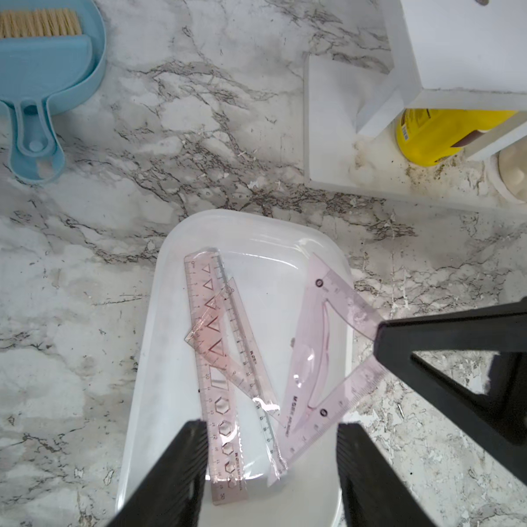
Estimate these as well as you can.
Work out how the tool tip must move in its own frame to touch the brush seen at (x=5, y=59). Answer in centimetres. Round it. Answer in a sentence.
In the end effector's own frame, reaching the brush seen at (x=5, y=59) takes a move of 23 cm left, 13 cm up and 25 cm forward.
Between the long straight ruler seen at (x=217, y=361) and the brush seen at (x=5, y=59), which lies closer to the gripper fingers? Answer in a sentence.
The answer is the long straight ruler.
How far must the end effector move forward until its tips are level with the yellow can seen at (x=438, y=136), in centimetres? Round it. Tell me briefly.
About 28 cm, forward only.
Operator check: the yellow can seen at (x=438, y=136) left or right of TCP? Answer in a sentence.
The answer is right.
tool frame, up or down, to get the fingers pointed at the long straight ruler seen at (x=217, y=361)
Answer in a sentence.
Go down.
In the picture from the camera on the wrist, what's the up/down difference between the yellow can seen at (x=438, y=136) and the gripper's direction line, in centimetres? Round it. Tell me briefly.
Approximately 6 cm up.
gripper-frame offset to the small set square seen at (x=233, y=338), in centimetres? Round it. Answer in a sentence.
Go 3 cm left, 10 cm down and 16 cm forward.
